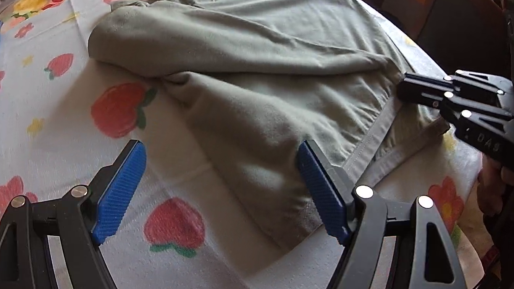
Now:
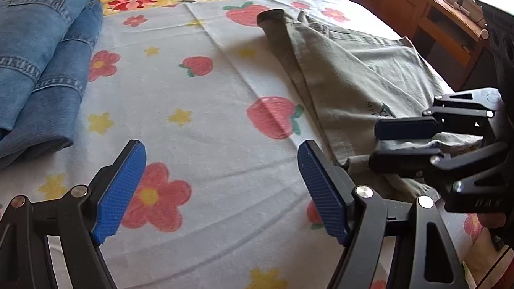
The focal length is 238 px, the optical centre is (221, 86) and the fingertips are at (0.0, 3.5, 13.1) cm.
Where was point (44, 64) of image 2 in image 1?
out of view
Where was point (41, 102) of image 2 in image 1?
out of view
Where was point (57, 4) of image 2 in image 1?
out of view
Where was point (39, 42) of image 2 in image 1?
out of view
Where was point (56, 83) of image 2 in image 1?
out of view
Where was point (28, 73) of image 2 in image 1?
out of view
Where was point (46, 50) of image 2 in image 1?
out of view
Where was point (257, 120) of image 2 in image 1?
[100, 117]
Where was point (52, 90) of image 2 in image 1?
out of view
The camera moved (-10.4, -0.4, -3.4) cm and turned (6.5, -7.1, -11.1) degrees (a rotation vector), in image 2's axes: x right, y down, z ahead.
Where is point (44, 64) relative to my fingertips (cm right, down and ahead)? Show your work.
In image 1: out of view, so can't triangulate
Depth by eye ≈ 16.6 cm
Right of the camera ≈ -15.6 cm
Down from the camera ≈ -1.9 cm
From the fingertips = (right, down, depth) − fingertips = (-15.6, -1.9, 16.6) − (0.0, 3.5, 13.1) = (-15.6, -5.4, 3.5) cm
Is that point where the fingertips would close? no
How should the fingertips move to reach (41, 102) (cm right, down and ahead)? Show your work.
In image 1: out of view, so can't triangulate
Depth by eye ≈ 14.7 cm
Right of the camera ≈ -14.2 cm
Down from the camera ≈ 1.3 cm
From the fingertips = (right, down, depth) − fingertips = (-14.2, 1.3, 14.7) − (0.0, 3.5, 13.1) = (-14.2, -2.2, 1.6) cm
Is that point where the fingertips would close? no
